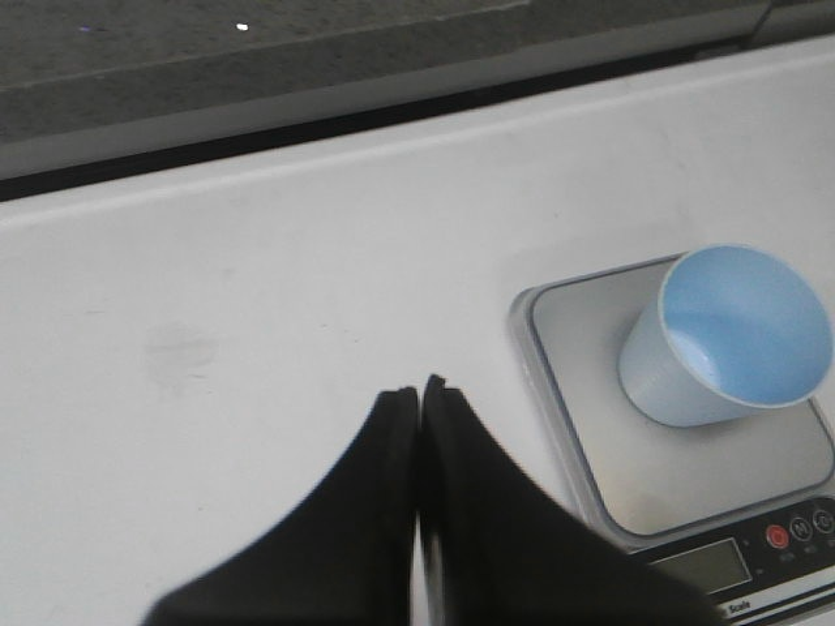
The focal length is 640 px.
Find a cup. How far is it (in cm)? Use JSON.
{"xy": [732, 339], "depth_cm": 31.4}
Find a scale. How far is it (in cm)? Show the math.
Pixel: (726, 505)
Endpoints: (572, 487), (810, 400)
Apparent span = √((810 − 572)² + (487 − 400)²) = 253 px
Actual span ≈ 14.0 cm
Distance = focal length × actual span ÷ apparent span = 640 × 14.0 ÷ 253 = 35.4 cm
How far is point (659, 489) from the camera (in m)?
0.328
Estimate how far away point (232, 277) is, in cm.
40.2
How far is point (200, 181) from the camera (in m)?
0.430
